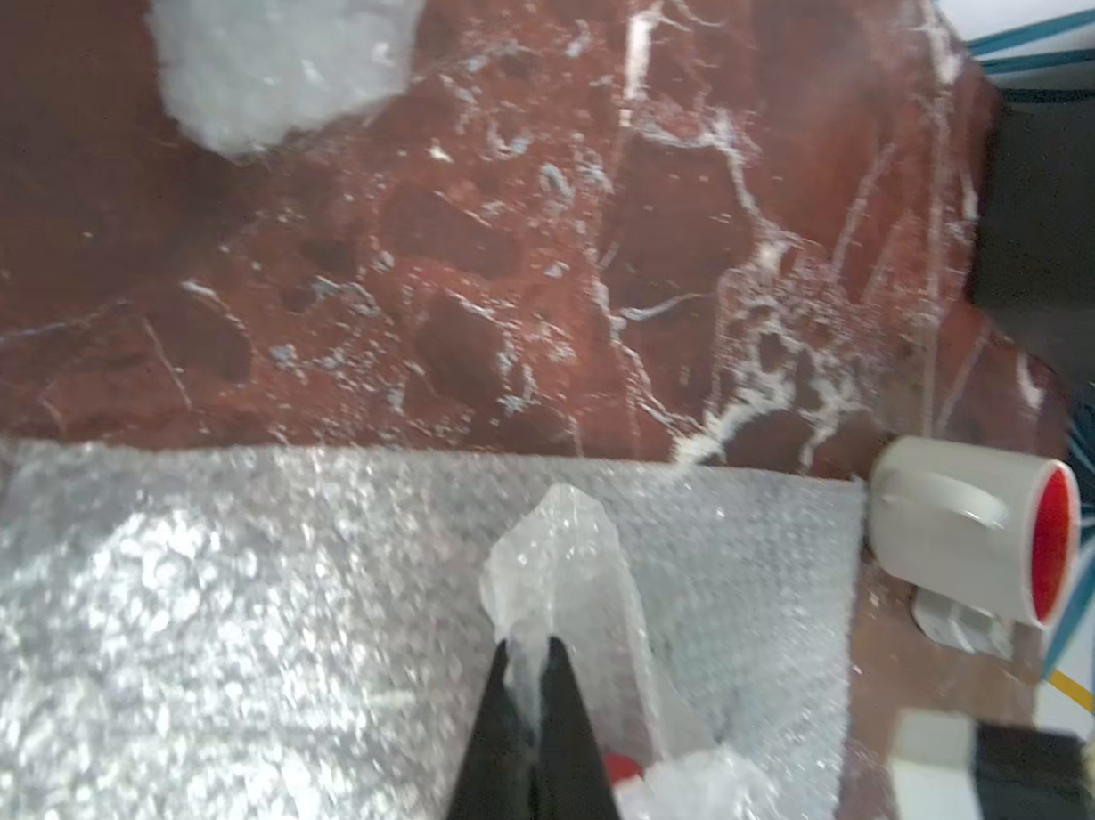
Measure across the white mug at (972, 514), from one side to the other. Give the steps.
Real size ≈ 8.3 cm
Edge pixels: (957, 601), (985, 448)
Size in the image = √((985 - 957)² + (601 - 448)²) = 156 px
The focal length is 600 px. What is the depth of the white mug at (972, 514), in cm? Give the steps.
Distance = focal length · real size / size in the image = 600 · 8.3 / 156 = 31.9 cm
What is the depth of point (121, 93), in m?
0.148
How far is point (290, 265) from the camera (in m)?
0.173
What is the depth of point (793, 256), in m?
0.316
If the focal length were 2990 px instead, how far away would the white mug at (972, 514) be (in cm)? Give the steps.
Distance = focal length · real size / size in the image = 2990 · 8.3 / 156 = 159.1 cm
